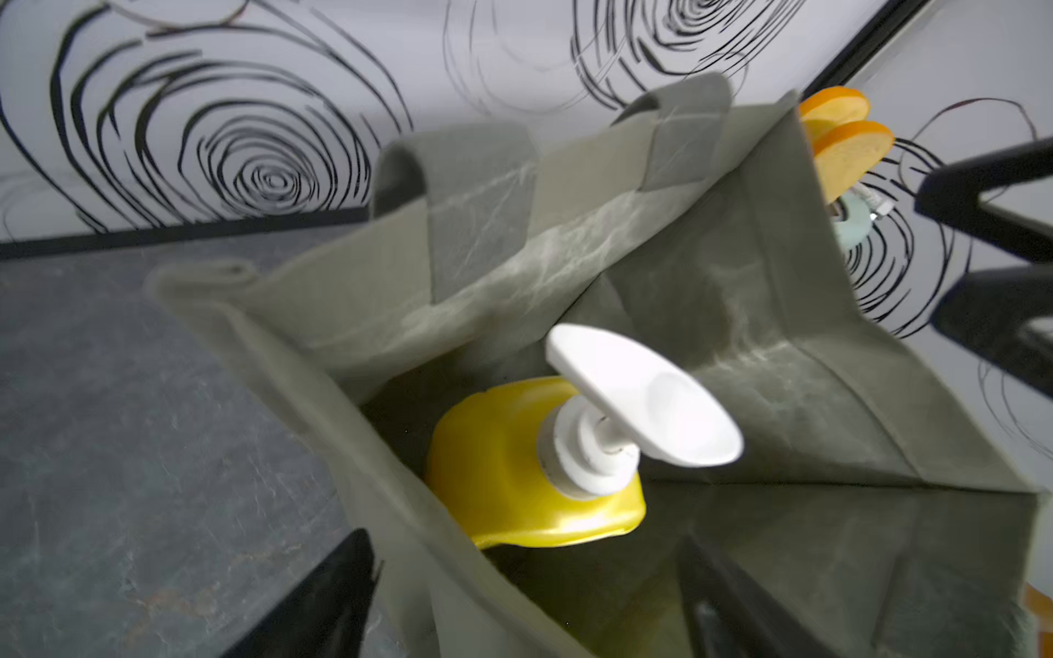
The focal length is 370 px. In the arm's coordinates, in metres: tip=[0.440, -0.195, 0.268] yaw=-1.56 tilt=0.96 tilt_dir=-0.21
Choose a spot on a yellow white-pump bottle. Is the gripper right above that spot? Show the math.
Yellow white-pump bottle: at (532, 476)
Where the gripper would land: (476, 536)
Offset right in the image ≈ 0.020 m
Offset up in the image ≈ 0.021 m
Image right, in the arm's axes = (cos(yaw), sin(yaw)) = (cos(-1.56), sin(-1.56)) = (0.011, -1.000)
Image up, in the arm's axes = (-sin(yaw), cos(yaw)) = (1.000, 0.011)
Move = offset right · image right + offset up · image up = 0.020 · (0.011, -1.000) + 0.021 · (1.000, 0.011) = (0.021, -0.020) m
Goal = tip + move = (0.440, -0.195) + (0.021, -0.020) = (0.461, -0.215) m
Length of the move = √(0.021² + (-0.020)²) = 0.029 m
Lined up (within 0.02 m)? 0.029 ≥ 0.02, so no
